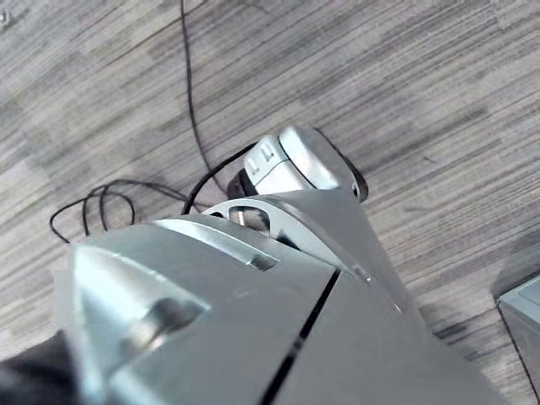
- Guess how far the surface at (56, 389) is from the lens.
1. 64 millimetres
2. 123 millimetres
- 1
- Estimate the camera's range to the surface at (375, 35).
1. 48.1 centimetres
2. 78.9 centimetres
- 1
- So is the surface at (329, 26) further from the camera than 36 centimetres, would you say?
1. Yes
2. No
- 1
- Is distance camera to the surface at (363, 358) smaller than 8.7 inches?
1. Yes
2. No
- 1
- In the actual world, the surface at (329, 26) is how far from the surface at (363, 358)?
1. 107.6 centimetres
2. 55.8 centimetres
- 2
